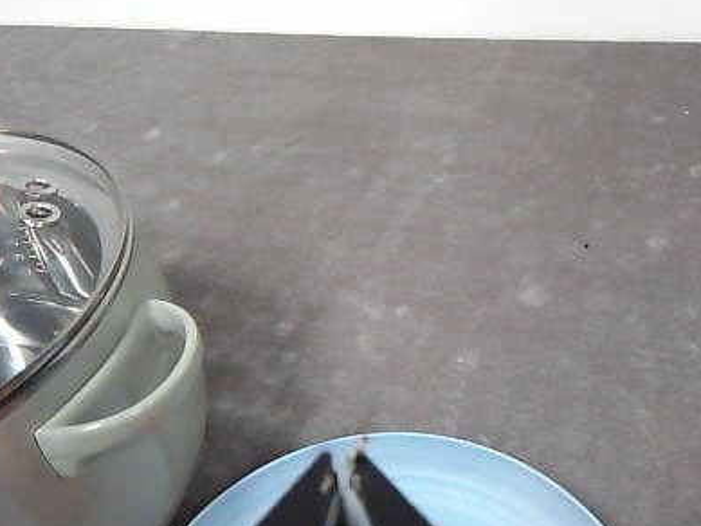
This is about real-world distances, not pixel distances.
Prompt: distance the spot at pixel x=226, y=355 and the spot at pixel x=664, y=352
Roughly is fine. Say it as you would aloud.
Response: Twenty-four centimetres

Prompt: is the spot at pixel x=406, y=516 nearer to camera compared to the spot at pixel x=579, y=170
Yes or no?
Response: Yes

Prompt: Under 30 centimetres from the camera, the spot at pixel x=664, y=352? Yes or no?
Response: No

